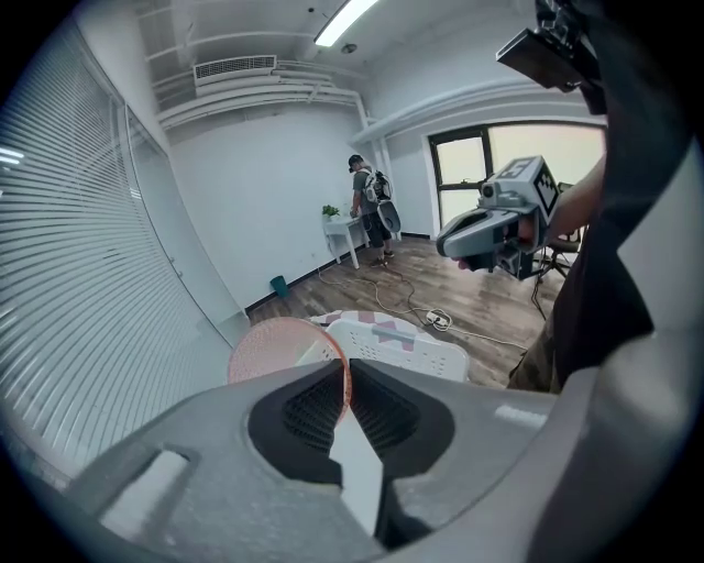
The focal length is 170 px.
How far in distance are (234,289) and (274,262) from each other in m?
0.694

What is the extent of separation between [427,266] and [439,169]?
1.770 meters

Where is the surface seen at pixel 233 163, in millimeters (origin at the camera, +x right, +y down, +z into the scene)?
(-1484, -1529, 1663)

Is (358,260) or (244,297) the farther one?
(358,260)

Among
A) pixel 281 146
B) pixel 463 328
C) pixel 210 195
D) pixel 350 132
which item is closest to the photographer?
pixel 463 328

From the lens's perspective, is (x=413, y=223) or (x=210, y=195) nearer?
(x=210, y=195)

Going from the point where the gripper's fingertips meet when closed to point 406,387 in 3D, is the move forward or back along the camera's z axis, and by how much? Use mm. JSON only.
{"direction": "back", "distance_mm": 52}

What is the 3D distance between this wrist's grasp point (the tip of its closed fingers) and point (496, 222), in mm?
208

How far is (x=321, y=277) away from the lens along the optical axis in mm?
2671

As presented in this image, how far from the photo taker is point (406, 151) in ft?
7.610

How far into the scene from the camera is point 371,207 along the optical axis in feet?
6.819

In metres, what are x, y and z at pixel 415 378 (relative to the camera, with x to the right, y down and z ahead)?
(0.029, 0.042, 0.062)

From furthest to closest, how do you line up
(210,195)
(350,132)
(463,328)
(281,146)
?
(350,132) > (281,146) > (210,195) > (463,328)

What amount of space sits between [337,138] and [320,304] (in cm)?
276.6

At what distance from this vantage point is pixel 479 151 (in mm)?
1709

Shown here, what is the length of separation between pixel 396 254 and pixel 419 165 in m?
1.571

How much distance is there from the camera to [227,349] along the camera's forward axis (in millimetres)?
983

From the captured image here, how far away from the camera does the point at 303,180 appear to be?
2281 millimetres

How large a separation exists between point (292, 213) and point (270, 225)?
0.379 meters

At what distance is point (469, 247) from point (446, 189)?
3138 mm

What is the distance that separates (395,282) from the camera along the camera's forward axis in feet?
6.729

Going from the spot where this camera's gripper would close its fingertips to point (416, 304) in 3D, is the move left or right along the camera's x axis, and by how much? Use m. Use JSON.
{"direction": "right", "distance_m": 0.699}

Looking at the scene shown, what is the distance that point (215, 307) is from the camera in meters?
1.180

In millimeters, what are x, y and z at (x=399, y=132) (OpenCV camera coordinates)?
(875, -2458, 2168)

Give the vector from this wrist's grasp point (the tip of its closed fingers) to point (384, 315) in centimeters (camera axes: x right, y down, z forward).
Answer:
(13.4, 8.2, 51.1)

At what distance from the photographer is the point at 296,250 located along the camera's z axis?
2531 mm

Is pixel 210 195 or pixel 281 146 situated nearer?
pixel 210 195
